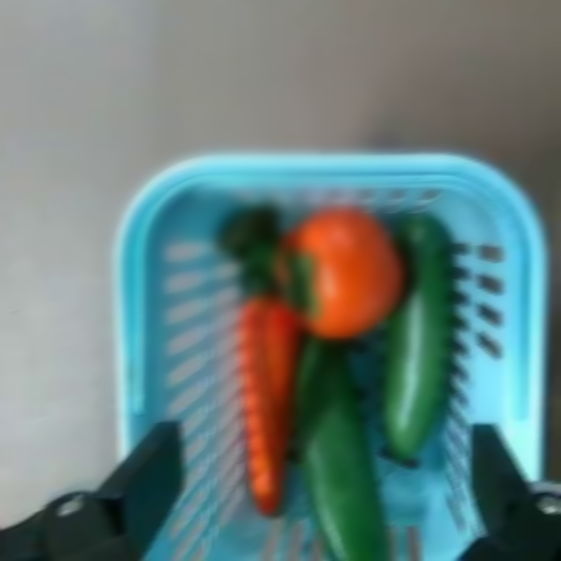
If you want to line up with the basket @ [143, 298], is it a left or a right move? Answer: left
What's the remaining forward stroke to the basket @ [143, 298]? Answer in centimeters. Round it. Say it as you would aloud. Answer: eight centimetres
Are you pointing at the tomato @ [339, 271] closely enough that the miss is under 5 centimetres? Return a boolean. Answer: true
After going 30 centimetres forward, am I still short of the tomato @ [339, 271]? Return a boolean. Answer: false
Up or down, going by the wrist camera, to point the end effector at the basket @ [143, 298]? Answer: up
